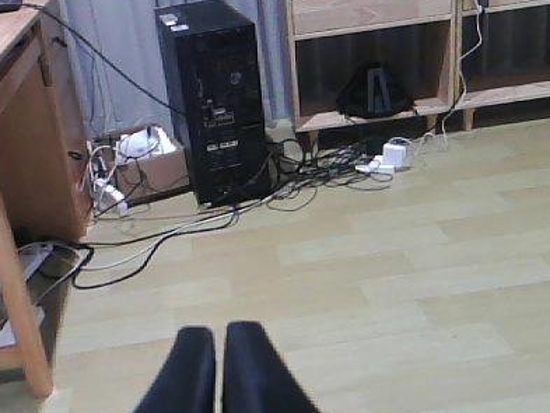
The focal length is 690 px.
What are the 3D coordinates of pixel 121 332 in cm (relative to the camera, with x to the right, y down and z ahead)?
(-38.5, 31.6, 171.1)

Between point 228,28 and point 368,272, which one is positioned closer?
point 368,272

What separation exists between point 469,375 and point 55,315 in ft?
3.400

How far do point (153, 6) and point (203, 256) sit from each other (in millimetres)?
1181

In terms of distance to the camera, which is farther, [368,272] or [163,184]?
[163,184]

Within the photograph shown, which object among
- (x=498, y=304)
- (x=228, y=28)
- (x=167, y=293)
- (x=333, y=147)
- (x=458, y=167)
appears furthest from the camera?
(x=333, y=147)

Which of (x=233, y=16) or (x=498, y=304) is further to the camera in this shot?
(x=233, y=16)

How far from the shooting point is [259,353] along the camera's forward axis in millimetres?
104

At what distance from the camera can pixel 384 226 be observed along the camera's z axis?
6.876ft

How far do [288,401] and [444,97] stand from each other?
2678 millimetres

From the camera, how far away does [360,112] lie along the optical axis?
2.595 meters

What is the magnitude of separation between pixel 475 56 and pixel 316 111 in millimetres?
736

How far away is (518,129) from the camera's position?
2.666 metres

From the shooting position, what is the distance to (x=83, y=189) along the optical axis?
2.256 m

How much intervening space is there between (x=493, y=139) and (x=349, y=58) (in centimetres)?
64.8

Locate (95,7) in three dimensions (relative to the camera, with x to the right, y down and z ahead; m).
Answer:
(-0.698, -0.776, 2.649)

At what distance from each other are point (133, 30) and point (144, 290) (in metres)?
1.257

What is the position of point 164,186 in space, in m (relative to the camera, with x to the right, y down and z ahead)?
(-0.384, -0.068, 2.377)

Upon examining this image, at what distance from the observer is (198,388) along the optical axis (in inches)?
3.64

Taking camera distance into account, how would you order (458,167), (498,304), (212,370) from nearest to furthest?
(212,370), (498,304), (458,167)

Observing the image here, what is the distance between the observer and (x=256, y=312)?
1.744 metres

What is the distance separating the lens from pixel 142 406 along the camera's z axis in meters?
0.087

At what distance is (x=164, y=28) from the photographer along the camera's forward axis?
2245 millimetres
